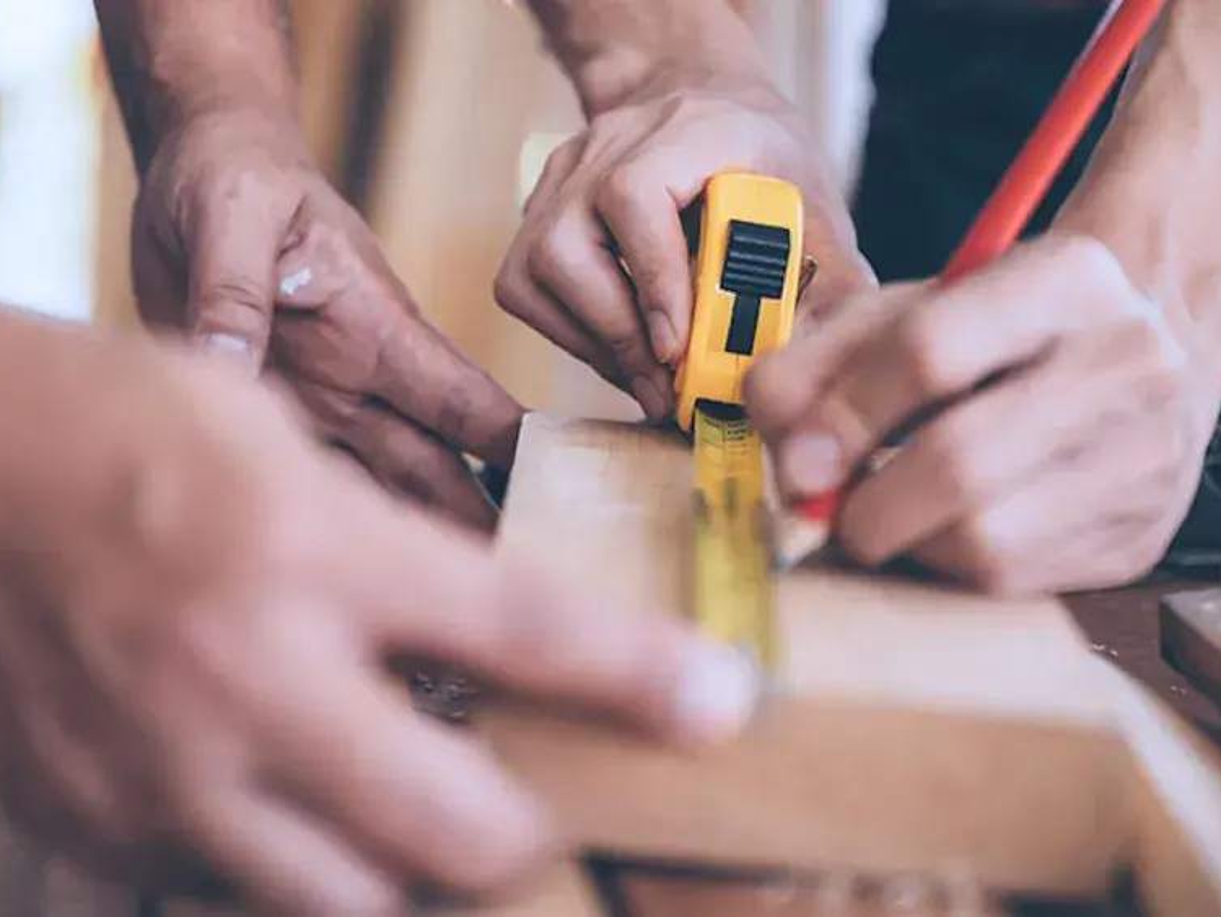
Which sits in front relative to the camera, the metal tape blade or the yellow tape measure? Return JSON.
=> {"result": "metal tape blade"}
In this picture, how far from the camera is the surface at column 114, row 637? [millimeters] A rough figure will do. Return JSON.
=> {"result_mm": 367}
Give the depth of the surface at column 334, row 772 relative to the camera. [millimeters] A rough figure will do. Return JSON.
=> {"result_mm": 368}
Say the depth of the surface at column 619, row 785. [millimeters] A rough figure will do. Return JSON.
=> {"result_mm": 420}
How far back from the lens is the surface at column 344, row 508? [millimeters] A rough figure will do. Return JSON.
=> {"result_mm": 374}
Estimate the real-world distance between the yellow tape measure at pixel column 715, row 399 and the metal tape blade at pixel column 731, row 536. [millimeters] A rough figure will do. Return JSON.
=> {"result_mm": 91}
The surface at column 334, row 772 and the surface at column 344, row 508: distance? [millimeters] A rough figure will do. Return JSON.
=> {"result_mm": 50}
